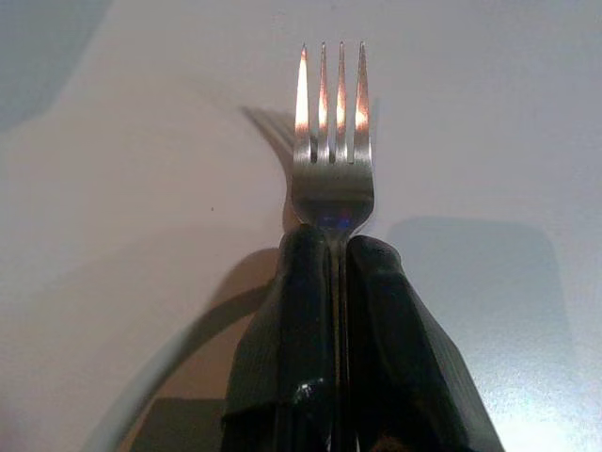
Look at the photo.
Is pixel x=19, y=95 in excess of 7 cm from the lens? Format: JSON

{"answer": true}

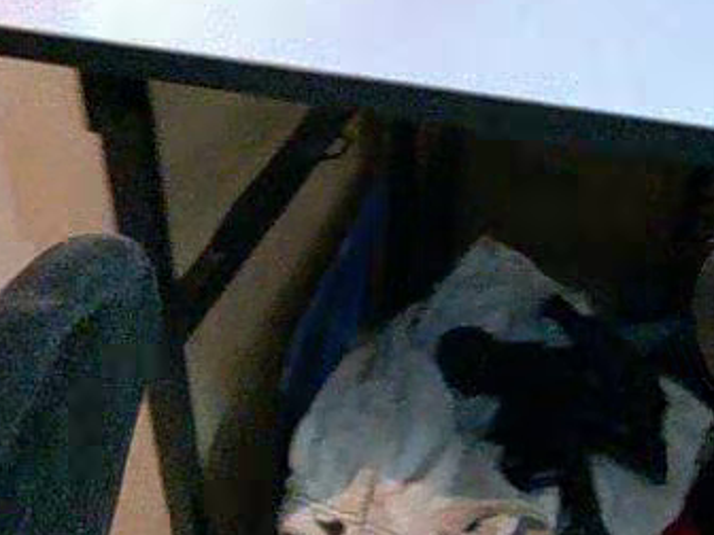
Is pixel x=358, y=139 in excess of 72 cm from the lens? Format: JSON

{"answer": true}

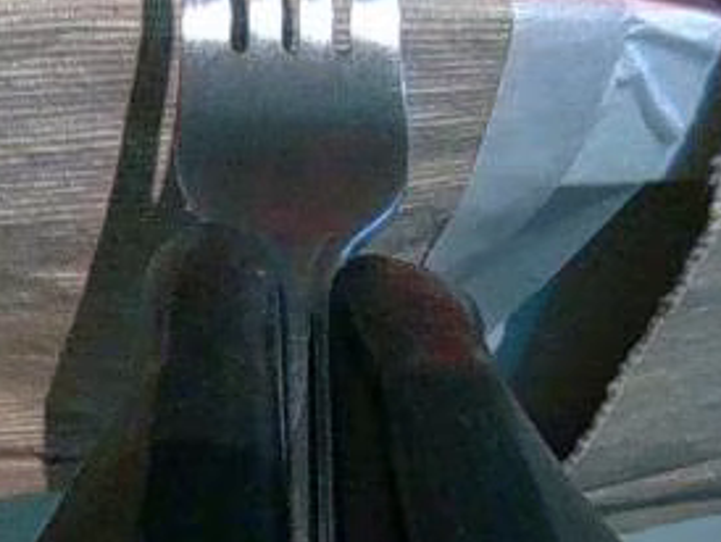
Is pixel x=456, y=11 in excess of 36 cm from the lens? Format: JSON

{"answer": false}

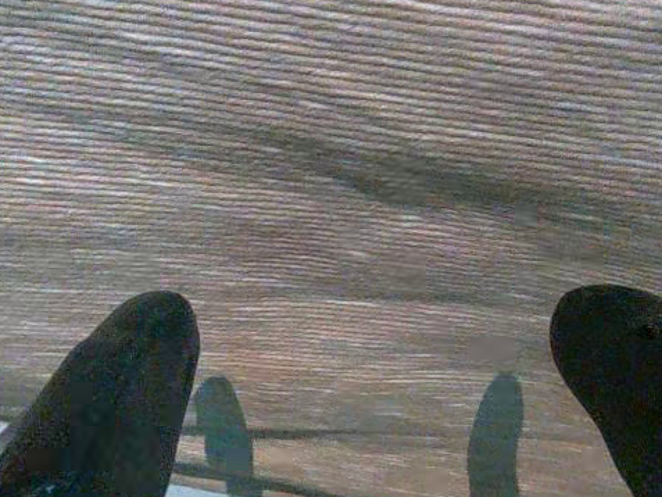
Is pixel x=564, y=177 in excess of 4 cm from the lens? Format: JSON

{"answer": true}

